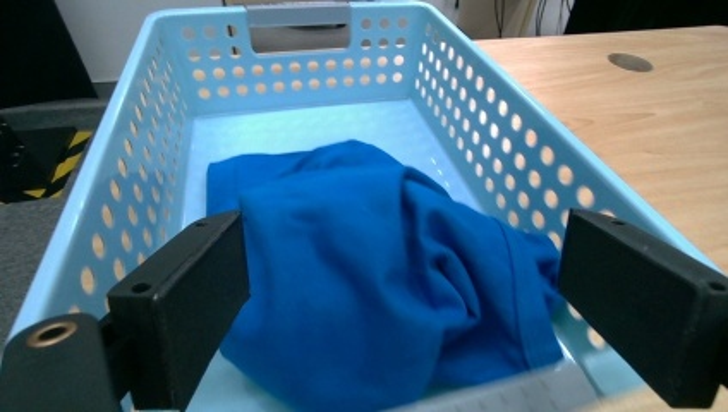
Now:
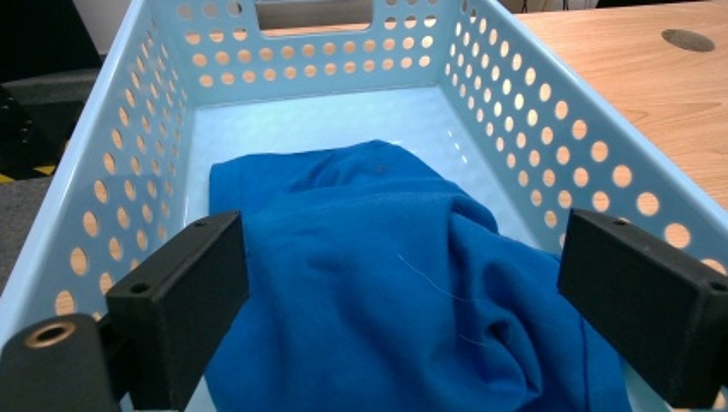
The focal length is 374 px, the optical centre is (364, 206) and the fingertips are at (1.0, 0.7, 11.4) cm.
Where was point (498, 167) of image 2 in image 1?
[460, 163]
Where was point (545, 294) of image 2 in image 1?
[478, 236]
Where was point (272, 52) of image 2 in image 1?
[263, 69]
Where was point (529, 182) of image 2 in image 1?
[483, 172]
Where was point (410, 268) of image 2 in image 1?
[372, 219]
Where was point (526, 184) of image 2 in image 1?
[481, 174]
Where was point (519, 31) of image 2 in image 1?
[471, 49]
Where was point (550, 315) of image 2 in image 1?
[482, 252]
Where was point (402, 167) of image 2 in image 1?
[372, 159]
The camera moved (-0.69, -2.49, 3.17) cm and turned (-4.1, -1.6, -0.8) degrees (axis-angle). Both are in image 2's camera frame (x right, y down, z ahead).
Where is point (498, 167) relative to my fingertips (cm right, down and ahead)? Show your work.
Same point in image 1: (460, 163)
Lens distortion: small
Corrected for the turn = (460, 163) rotated by (4.1, 1.6, 0.8) degrees = (473, 137)
Shift in y = 137 - 167 = -30 px
Pixels from centre = 137 - 206 = -69 px
Depth = (focal length * move down - pixels from centre * move ahead) / shift = (374 * (-2.49) - (-69) * 3.17) / (-30) = (-931.26 - (-218.73)) / (-30) = -712.53 / (-30) = 23.8 cm
Right of the camera = (x - centre x) * depth / focal length = (498 - 364) * 23.8 / 374 = 8.5 cm
Down from the camera = (y - centre y) * depth / focal length = (167 - 206) * 23.8 / 374 = -2.5 cm
Offset = (right, down, depth) - fingertips = (8.5, -2.5, 23.8) - (1.0, 0.7, 11.4) = (7.5, -3.2, 12.4) cm
Between the fingers? no
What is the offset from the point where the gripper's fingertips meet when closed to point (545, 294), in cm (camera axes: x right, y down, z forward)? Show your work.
Same point in image 1: (478, 236)
Lens distortion: small
Corrected for the turn = (478, 236) rotated by (4.1, 1.6, 0.8) degrees = (489, 211)
Shift in y = 211 - 294 = -83 px
Pixels from centre = 211 - 206 = 5 px
Depth = (focal length * move down - pixels from centre * move ahead) / shift = (374 * (-2.49) - 5 * 3.17) / (-83) = (-931.26 - 15.85) / (-83) = -947.11 / (-83) = 11.4 cm
Right of the camera = (x - centre x) * depth / focal length = (545 - 364) * 11.4 / 374 = 5.5 cm
Down from the camera = (y - centre y) * depth / focal length = (294 - 206) * 11.4 / 374 = 2.7 cm
Offset = (right, down, depth) - fingertips = (5.5, 2.7, 11.4) - (1.0, 0.7, 11.4) = (4.5, 2.0, 0.0) cm
Between the fingers? no
